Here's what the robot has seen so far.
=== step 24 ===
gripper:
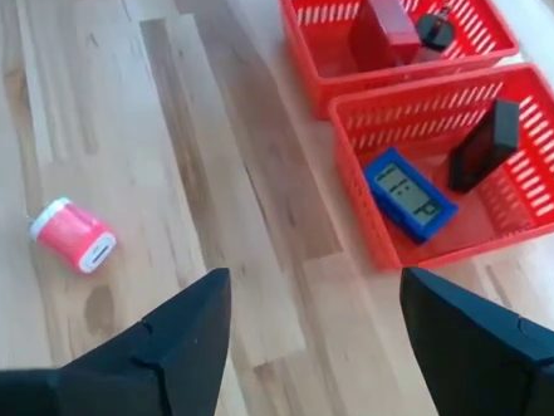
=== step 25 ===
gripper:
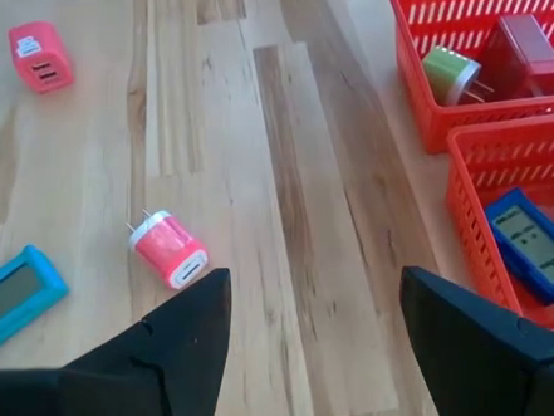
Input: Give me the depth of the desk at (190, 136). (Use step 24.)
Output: Somewhere near 29.3 cm.
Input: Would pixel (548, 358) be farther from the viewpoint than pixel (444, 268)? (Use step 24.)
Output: no
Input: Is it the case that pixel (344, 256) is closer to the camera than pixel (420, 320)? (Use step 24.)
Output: no
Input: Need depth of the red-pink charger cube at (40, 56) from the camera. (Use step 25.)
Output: 30.5 cm or so.
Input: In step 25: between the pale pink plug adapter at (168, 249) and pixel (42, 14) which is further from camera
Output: The more distant is pixel (42, 14).
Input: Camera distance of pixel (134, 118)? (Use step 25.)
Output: Somewhere near 31.0 cm.
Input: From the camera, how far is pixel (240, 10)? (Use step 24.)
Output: The depth is 34.6 cm.
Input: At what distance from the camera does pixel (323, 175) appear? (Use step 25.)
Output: Roughly 27.6 cm from the viewpoint.
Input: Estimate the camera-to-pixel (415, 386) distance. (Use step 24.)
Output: Roughly 23.6 cm from the viewpoint.
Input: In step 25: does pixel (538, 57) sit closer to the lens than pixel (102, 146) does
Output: yes
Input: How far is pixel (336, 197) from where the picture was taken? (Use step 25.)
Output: That's 26.7 cm.
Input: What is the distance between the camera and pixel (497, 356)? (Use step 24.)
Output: That's 6.6 cm.
